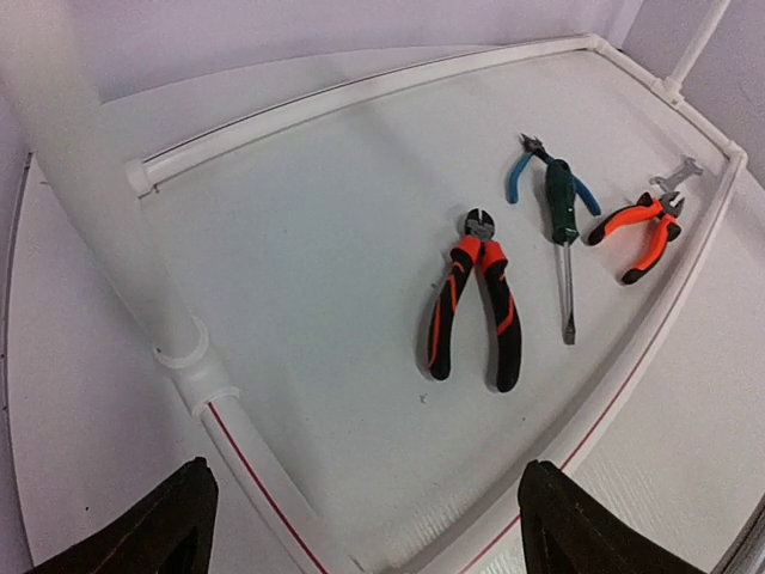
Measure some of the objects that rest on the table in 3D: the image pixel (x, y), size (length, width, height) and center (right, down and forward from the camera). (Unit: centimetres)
- red and black pliers: [477, 245]; [15.1, 6.5, 1.9]; [6.9, 0.1, 30.2] cm

